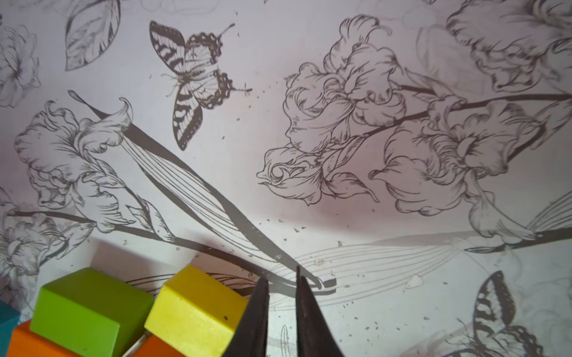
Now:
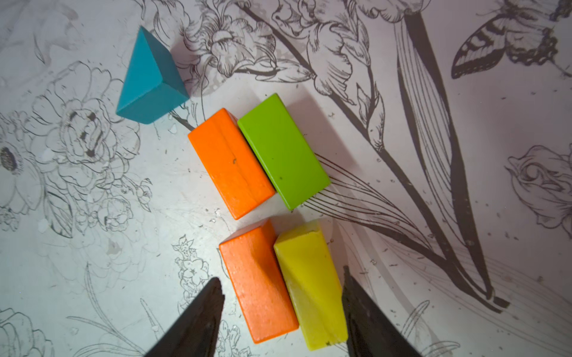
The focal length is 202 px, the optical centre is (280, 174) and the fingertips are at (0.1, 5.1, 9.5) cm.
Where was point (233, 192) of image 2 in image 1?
out of view
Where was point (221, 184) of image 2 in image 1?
out of view
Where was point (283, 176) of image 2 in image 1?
[86, 346]
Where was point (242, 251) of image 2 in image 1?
out of view
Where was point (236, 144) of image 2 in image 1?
[40, 350]
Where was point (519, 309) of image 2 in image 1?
[345, 278]
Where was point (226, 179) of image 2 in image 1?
out of view
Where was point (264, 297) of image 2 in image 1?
out of view
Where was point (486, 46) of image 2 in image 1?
[187, 112]
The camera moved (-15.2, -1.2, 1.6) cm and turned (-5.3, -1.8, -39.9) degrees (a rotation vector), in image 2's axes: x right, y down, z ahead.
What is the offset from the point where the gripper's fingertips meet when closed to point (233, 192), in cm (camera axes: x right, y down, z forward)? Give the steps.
Same point in image 1: out of view, so can't triangulate
Depth ≈ 12.5 cm
Right of the camera = (x - centre x) · depth / focal length = (233 - 280) · 12.5 / 202 = -2.9 cm
Down from the camera = (y - centre y) · depth / focal length = (192 - 174) · 12.5 / 202 = 1.1 cm
Offset = (right, down, depth) - fingertips = (-2.9, 1.1, 12.5) - (0.1, 5.1, 9.5) = (-3.0, -4.0, 3.0) cm
Between the fingers? no
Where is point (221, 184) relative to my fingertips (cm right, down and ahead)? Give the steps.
Same point in image 1: out of view, so can't triangulate
Depth ≈ 12.6 cm
Right of the camera = (x - centre x) · depth / focal length = (221 - 280) · 12.6 / 202 = -3.7 cm
Down from the camera = (y - centre y) · depth / focal length = (184 - 174) · 12.6 / 202 = 0.6 cm
Offset = (right, down, depth) - fingertips = (-3.7, 0.6, 12.6) - (0.1, 5.1, 9.5) = (-3.8, -4.5, 3.1) cm
Between the fingers? no
